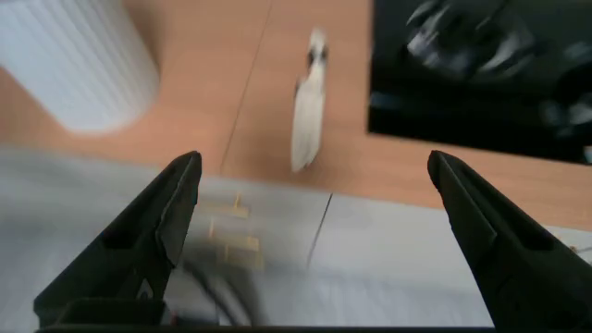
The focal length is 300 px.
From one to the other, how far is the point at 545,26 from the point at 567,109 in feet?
0.469

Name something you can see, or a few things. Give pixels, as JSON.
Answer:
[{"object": "holder", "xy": [79, 60]}, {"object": "knife", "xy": [308, 111]}]

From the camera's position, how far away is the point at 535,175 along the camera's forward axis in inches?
16.51

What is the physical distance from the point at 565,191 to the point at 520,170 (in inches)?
2.68

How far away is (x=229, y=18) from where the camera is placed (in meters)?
0.469

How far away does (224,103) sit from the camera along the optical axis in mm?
404

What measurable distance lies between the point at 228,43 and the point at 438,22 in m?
0.325

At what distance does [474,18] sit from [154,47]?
0.491 m

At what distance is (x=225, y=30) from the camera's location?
1.503 feet

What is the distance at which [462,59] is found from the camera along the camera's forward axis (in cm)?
45.5

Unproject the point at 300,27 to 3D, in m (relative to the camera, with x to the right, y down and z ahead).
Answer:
(0.010, -0.212, 0.466)

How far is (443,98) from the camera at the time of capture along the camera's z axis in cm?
44.4

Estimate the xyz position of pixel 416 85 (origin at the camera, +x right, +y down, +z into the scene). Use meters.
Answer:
(0.180, -0.116, 0.443)

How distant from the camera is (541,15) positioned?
0.485m

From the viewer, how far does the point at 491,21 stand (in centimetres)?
47.5
